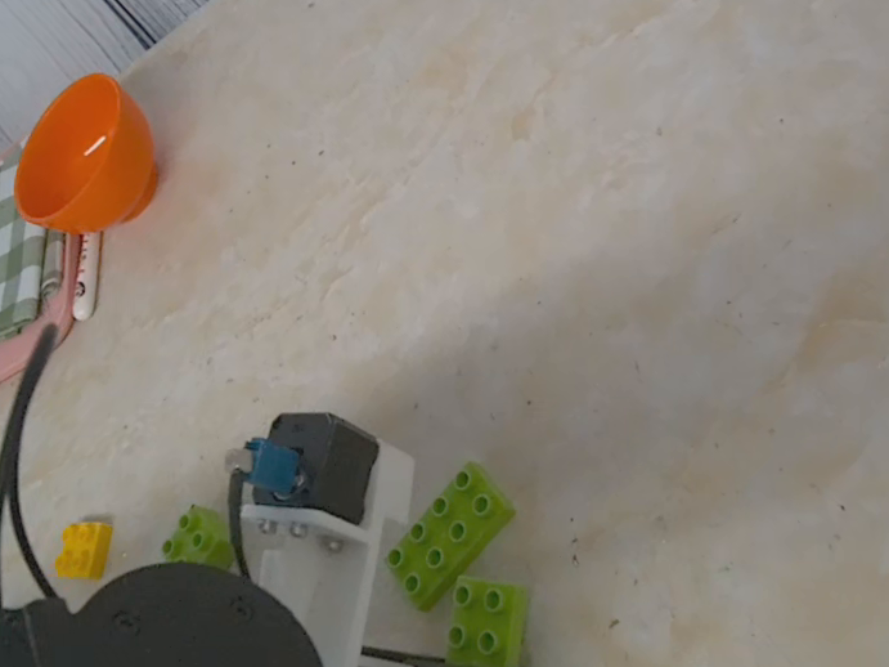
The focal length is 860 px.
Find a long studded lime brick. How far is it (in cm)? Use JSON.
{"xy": [467, 513], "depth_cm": 39.4}
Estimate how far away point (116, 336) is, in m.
0.579
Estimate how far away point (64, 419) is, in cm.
58.1
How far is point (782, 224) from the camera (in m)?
0.371
